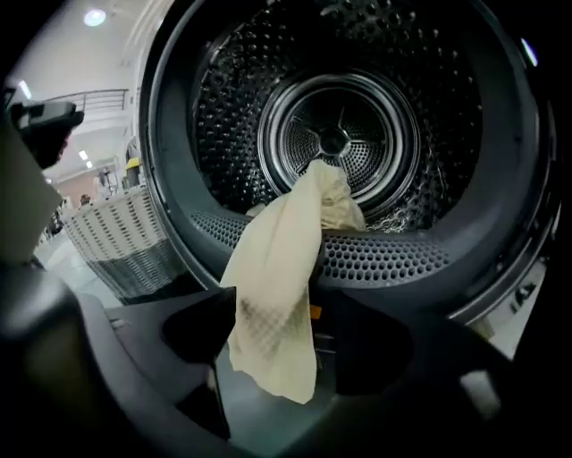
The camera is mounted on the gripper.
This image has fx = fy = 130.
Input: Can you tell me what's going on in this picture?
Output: A gripper is at the open door of a laundry machine, with a pale cloth hanging out over the rim and a woven basket off to the left.
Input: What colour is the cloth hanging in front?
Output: Cream or pale yellow.
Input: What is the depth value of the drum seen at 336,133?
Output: 0.390 meters
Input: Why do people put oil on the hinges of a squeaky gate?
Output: Oil reduces the friction between the moving parts, which stops the squeaking.
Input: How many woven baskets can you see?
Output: There is one woven basket, on the left.
